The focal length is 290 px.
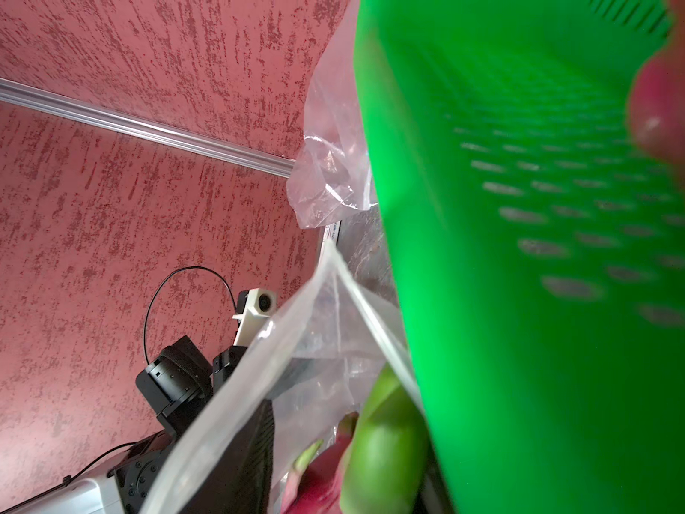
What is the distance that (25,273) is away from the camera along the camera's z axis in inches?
22.40

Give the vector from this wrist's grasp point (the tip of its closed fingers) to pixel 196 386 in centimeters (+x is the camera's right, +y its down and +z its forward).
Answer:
(-17.3, 9.5, 24.5)

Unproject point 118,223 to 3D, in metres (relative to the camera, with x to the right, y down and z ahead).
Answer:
(-0.508, -0.070, 0.632)

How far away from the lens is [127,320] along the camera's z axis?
613 millimetres

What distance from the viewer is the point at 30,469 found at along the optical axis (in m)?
0.533

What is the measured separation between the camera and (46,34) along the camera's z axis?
0.447 metres

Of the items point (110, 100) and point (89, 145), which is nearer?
point (110, 100)

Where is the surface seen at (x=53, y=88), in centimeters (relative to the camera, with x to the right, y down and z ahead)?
(-61.7, -33.3, 58.3)

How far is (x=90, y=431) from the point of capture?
0.569m

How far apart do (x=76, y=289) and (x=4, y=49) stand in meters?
0.430

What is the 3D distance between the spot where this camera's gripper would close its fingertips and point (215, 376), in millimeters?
257

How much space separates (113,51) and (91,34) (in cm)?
3.2

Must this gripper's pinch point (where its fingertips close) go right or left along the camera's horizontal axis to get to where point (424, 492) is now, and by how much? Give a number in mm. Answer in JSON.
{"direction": "right", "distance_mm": 20}

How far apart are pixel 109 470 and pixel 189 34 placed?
0.540 metres

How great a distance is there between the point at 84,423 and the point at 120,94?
24.80 inches

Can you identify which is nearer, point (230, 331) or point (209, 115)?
point (209, 115)

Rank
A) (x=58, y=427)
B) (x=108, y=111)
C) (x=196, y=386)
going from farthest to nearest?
(x=108, y=111)
(x=58, y=427)
(x=196, y=386)

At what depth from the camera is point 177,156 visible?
0.690m

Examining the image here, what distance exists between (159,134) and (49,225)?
0.293m

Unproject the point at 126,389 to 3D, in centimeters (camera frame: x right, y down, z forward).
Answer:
(-45.8, 26.0, 59.7)

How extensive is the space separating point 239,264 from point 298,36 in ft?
1.543

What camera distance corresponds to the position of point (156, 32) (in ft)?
1.372

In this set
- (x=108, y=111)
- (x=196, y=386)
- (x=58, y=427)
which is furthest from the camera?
(x=108, y=111)

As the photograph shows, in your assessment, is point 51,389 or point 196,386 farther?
point 51,389

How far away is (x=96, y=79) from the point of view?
537 mm

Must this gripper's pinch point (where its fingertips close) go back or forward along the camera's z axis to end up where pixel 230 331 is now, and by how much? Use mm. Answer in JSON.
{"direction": "forward", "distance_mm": 578}

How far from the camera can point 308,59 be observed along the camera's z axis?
0.435 metres
